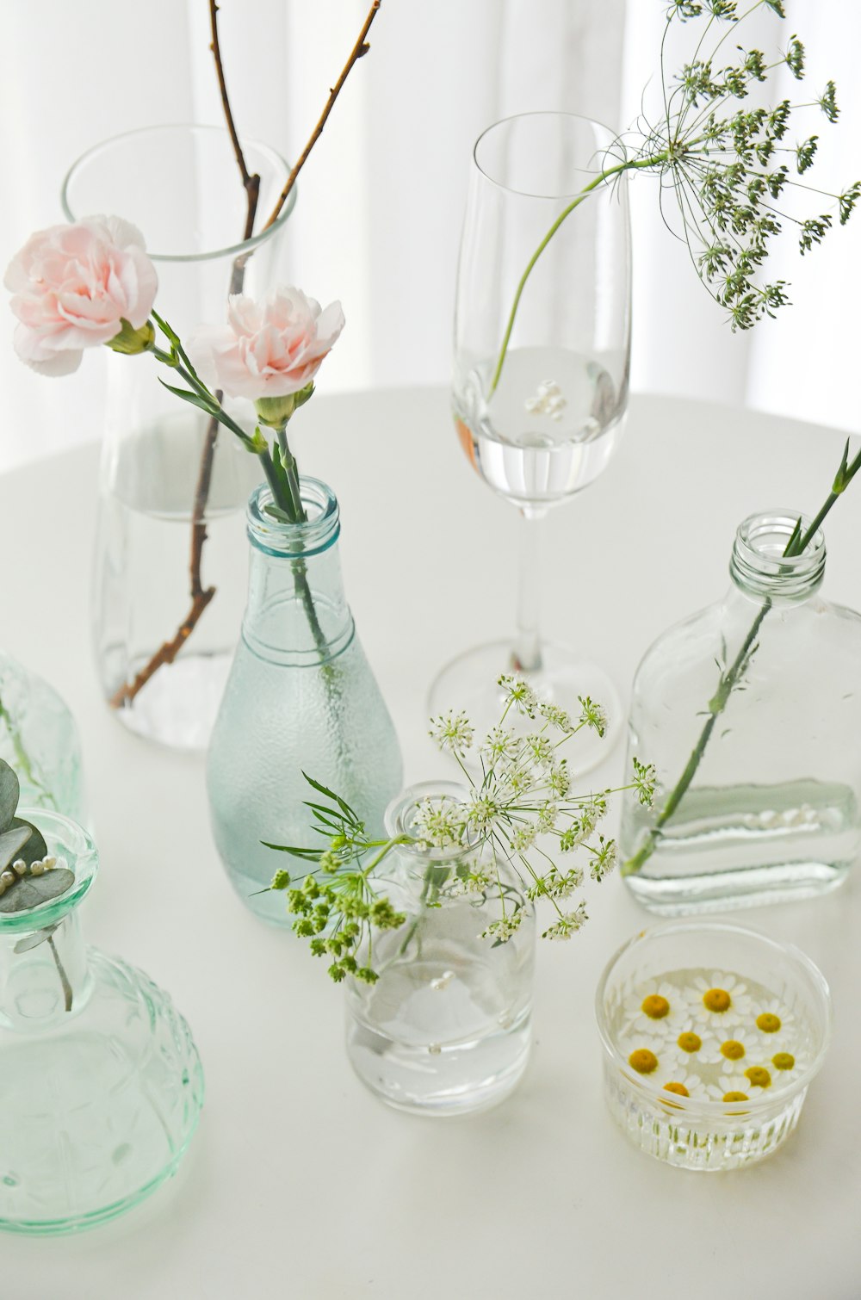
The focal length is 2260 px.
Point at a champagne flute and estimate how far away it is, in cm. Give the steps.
Pixel: (539, 372)
Endpoints: (549, 112), (580, 767)
Span in the image = sqrt((580 - 549)^2 + (767 - 112)^2) = 656 px
Actual span: about 20.8 cm
Distance from the camera = focal length * actual span / span in the image = 2260 * 20.8 / 656 = 71.7 cm
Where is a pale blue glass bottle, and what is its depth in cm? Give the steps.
Pixel: (293, 705)
Endpoints: (277, 923), (312, 479)
Span in the image = sqrt((312 - 277)^2 + (923 - 479)^2) = 445 px
Actual span: about 12.9 cm
Distance from the camera = focal length * actual span / span in the image = 2260 * 12.9 / 445 = 65.5 cm
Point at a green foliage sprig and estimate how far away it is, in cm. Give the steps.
Pixel: (462, 836)
Endpoints: (294, 918), (649, 766)
Span in the image = sqrt((649 - 294)^2 + (918 - 766)^2) = 386 px
Actual span: about 9.9 cm
Distance from the camera = focal length * actual span / span in the image = 2260 * 9.9 / 386 = 58.0 cm
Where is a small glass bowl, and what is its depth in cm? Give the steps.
Pixel: (710, 1066)
Endpoints: (700, 1167), (718, 923)
Span in the image = sqrt((718 - 700)^2 + (1167 - 923)^2) = 245 px
Actual span: about 7.0 cm
Distance from the camera = focal length * actual span / span in the image = 2260 * 7.0 / 245 = 64.6 cm
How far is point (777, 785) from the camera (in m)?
0.682
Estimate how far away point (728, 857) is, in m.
0.696
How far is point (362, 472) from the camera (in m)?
0.887
